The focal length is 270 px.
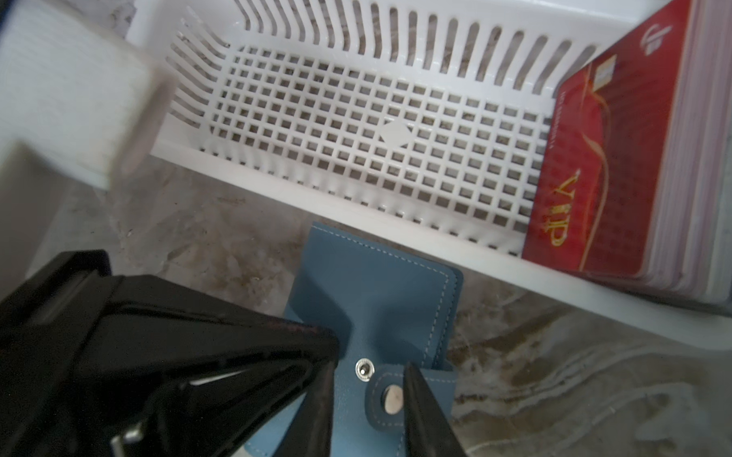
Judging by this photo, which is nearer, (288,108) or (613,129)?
(613,129)

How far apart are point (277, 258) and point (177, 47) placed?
122mm

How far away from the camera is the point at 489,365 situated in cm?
12.9

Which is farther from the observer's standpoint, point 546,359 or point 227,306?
point 546,359

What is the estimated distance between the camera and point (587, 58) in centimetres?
11.6

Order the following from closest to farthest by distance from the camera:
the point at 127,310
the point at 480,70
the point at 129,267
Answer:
the point at 127,310 → the point at 480,70 → the point at 129,267

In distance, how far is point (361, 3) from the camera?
130mm

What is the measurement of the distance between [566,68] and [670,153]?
6.9cm

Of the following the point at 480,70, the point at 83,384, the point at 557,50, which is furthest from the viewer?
the point at 480,70

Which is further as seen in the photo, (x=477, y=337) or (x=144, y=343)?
(x=477, y=337)

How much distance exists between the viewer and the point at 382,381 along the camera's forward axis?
0.105 metres

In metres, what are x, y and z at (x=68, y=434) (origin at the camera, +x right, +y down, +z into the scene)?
(-0.068, 0.044, 0.064)

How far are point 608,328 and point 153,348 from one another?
0.174 meters

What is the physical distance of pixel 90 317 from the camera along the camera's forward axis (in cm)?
7.8

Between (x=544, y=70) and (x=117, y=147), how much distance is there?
0.562 feet

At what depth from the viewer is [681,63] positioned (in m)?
0.077

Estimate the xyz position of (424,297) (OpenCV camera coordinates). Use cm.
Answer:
(2.6, 2.9, 12.3)

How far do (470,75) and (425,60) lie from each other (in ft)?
0.084

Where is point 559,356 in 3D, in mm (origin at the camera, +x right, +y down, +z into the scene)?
(88, 55, 124)

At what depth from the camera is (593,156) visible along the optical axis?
0.100 m

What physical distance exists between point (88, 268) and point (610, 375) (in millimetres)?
222

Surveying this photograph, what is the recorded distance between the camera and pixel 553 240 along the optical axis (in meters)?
0.110

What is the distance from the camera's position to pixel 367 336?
4.88 inches
